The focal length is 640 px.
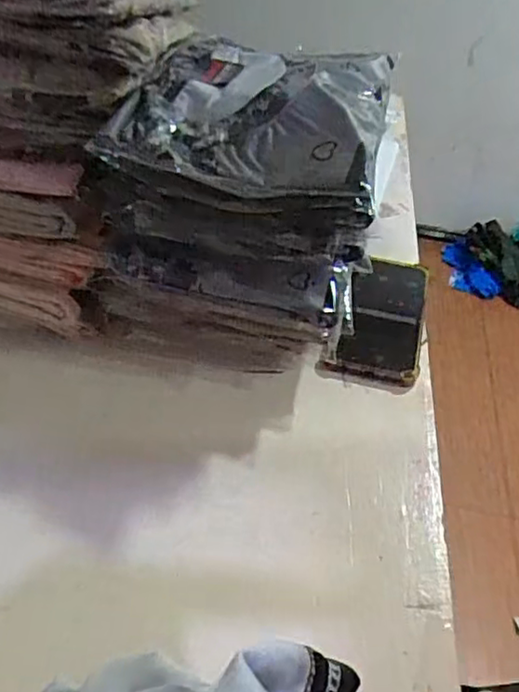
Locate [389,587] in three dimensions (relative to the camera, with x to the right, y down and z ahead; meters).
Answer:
(0.082, 0.152, 0.407)

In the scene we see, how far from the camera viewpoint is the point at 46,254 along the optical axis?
49.7 centimetres

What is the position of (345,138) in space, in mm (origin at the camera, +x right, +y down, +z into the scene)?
(56, -136, 416)

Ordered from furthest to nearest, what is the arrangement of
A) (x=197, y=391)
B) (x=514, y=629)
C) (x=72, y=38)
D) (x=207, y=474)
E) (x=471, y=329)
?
(x=471, y=329), (x=514, y=629), (x=197, y=391), (x=207, y=474), (x=72, y=38)

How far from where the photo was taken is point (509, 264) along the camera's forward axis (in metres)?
2.03

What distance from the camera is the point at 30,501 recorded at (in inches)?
16.89

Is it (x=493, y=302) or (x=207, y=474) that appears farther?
(x=493, y=302)

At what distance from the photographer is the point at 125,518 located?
430 mm

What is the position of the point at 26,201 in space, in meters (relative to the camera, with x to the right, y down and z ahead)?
(-0.171, -0.107, 0.473)

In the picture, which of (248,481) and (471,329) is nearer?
(248,481)

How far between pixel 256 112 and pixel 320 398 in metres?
0.23

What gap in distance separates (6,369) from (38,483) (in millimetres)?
116

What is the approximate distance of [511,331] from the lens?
196.8 cm

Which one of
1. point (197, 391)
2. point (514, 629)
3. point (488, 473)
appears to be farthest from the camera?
point (488, 473)

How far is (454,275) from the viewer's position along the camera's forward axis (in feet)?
6.88

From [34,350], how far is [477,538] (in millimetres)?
1217

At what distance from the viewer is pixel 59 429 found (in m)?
0.48

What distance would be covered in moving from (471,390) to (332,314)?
1424 mm

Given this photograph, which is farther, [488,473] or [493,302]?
[493,302]

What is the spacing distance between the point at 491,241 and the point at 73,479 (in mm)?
1891

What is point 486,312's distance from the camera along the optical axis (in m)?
2.02

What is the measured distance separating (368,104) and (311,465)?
0.27 m

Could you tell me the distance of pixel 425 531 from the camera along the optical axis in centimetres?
43.6
